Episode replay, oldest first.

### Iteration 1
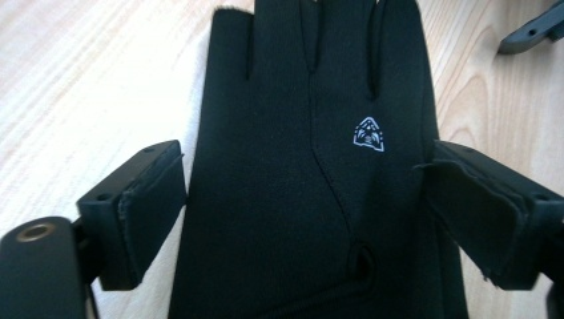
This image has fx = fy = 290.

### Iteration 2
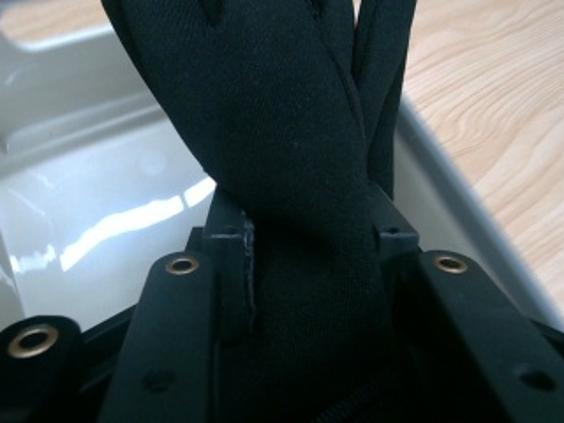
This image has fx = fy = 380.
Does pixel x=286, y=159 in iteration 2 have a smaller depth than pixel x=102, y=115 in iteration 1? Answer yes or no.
yes
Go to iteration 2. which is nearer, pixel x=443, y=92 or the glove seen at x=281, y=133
glove seen at x=281, y=133
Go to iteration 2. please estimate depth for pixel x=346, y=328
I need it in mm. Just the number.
86
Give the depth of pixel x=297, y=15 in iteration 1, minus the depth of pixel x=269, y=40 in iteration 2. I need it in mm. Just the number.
71
